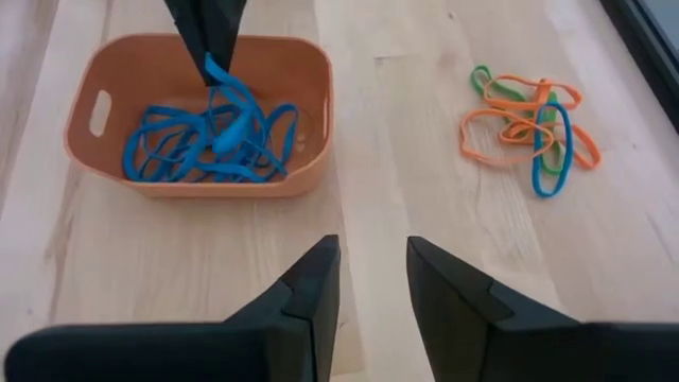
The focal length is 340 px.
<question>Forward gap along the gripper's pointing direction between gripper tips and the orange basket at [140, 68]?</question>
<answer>Approximately 16.2 cm.</answer>
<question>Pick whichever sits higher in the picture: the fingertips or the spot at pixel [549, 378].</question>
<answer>The fingertips are higher in the picture.</answer>
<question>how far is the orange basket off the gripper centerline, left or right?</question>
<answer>15.3 cm left, approximately.</answer>
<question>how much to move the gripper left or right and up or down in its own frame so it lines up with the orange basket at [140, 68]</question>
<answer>Move the gripper 15.3 cm left and 5.4 cm up.</answer>
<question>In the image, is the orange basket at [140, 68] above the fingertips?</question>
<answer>Yes.</answer>
